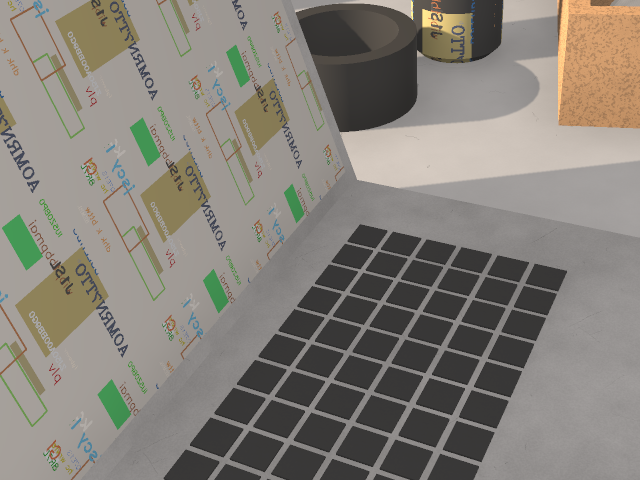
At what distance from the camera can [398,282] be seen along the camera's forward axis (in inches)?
18.07

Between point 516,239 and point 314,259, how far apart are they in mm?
105

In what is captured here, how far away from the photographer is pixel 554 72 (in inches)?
26.01

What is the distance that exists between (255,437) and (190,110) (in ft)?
0.49

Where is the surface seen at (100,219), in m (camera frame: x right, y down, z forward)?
(-0.088, -0.008, 0.376)

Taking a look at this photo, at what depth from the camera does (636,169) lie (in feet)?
1.81

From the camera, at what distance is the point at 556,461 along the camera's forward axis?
14.33 inches

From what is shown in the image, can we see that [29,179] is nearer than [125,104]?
Yes

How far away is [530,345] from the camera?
0.42 m

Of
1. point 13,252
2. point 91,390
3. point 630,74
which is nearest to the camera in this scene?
point 13,252

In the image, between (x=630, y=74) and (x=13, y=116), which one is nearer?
(x=13, y=116)

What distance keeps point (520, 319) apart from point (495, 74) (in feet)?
0.92

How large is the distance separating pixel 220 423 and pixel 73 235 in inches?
3.89

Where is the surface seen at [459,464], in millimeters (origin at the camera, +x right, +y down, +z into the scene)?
(54, 87, 365)

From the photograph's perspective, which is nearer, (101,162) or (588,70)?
(101,162)

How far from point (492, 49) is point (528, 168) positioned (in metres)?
0.15

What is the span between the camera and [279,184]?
1.568 ft

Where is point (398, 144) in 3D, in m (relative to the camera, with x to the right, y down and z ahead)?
(0.050, -0.060, 0.593)

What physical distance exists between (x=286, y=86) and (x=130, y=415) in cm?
19.3

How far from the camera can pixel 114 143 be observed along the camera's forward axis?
1.260 ft

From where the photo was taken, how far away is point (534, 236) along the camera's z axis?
19.06 inches

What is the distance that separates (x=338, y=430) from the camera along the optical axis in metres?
0.38

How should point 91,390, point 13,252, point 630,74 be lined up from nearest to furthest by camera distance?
point 13,252 → point 91,390 → point 630,74
